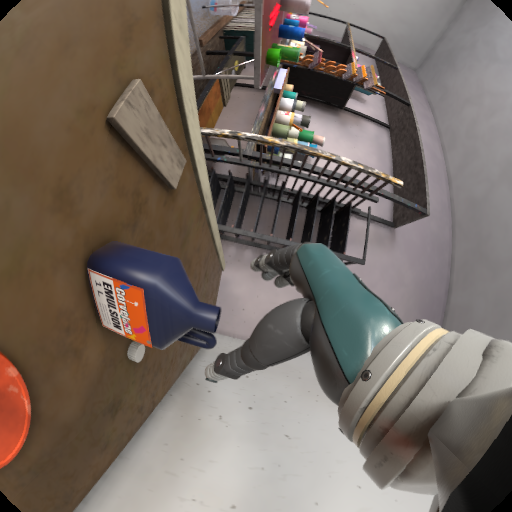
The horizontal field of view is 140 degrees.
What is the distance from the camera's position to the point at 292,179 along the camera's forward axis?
1.44 m

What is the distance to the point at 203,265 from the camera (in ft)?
2.34

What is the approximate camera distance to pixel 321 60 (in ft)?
3.40

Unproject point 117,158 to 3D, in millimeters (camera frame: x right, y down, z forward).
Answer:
(-155, -109, 181)

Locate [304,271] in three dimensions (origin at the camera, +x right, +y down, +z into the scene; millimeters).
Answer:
(27, 9, 116)

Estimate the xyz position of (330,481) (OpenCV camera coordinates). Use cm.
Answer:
(16.8, 51.0, 25.1)

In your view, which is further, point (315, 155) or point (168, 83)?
point (315, 155)

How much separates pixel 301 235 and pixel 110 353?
1308 millimetres

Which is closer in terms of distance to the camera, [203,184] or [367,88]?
[203,184]

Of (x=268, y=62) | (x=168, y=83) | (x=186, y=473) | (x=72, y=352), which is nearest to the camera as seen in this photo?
(x=72, y=352)

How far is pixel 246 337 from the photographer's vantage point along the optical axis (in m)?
1.32

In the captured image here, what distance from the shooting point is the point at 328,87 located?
130.4 centimetres

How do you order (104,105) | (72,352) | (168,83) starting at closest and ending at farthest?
(104,105) < (72,352) < (168,83)

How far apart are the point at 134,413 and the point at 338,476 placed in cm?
48.8

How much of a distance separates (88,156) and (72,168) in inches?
0.88

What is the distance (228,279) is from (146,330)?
46.32 inches

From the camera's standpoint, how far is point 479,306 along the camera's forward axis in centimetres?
95.1

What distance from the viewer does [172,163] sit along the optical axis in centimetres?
29.2

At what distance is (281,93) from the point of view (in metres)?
1.08

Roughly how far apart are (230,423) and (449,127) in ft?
10.37

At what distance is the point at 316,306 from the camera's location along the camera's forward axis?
3.58 inches

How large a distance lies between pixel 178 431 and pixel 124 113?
2.049 feet

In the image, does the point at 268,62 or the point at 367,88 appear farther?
the point at 367,88
